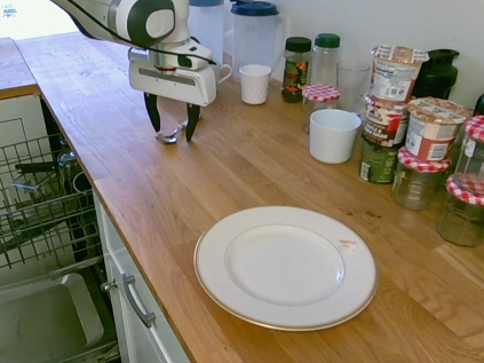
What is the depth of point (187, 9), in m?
0.82
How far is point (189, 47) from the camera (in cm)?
85.8
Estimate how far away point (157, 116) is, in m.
0.98
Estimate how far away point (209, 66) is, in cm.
87.4
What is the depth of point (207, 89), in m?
0.87
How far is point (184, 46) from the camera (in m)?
0.85
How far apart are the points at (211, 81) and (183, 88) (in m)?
0.06
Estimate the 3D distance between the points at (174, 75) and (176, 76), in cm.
0.6
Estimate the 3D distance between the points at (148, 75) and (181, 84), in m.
0.09
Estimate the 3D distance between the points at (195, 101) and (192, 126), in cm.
6.9
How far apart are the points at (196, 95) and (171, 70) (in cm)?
7.0
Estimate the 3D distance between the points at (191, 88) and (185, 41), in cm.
9.0
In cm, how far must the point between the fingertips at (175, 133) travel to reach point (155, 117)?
5.8
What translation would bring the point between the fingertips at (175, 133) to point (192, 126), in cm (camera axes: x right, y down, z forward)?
4.1, -0.9, -4.8
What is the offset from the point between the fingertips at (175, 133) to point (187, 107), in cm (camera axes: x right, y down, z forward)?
3.0, -4.6, -7.2
